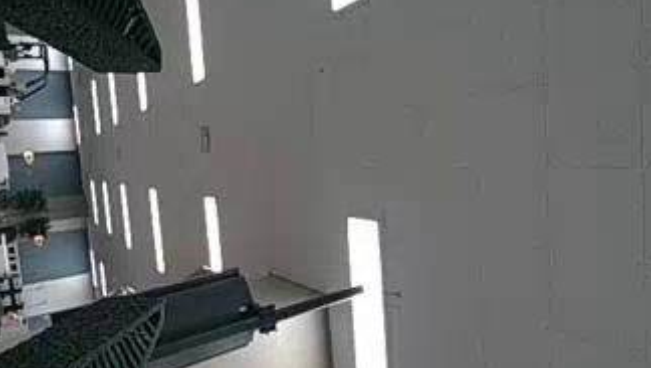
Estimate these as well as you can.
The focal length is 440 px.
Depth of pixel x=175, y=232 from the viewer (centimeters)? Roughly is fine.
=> 571 cm or so.
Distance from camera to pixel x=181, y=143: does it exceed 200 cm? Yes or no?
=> Yes.
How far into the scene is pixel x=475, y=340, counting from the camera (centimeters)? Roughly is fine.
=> 190 cm, roughly.
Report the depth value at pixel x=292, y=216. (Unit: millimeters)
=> That's 3133 mm.
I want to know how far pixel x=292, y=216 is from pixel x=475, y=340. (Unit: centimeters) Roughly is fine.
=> The distance is about 159 cm.
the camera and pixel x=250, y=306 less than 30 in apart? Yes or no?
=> No.
